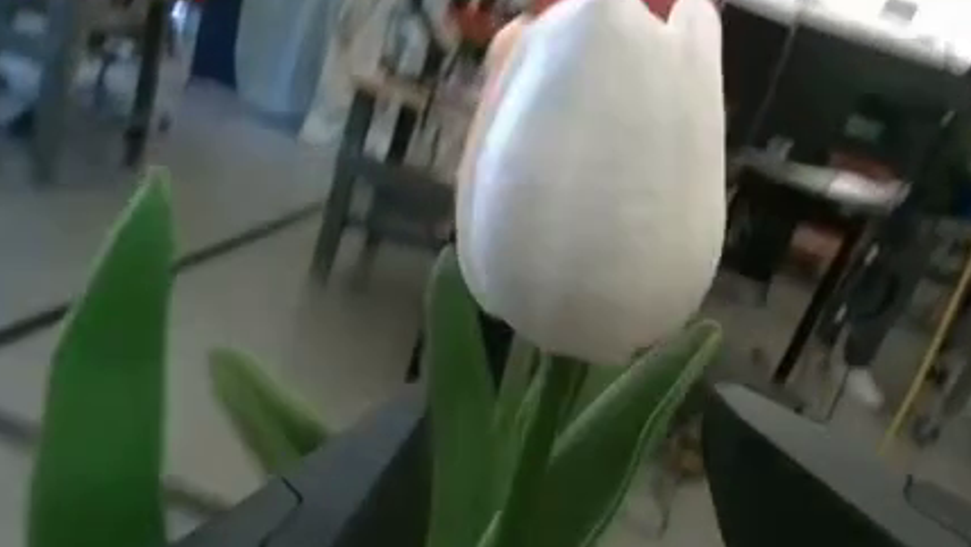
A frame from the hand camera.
<question>Based on the wrist camera, what up or down move of the end effector aligns it with the white tulip seen at (590,178)? Tell me briefly.</question>
<answer>3.4 centimeters up.</answer>
<question>How far must you still advance to be level with the white tulip seen at (590,178)? Tell me briefly.</question>
<answer>Roughly 1.0 centimeters ahead of the tips.</answer>
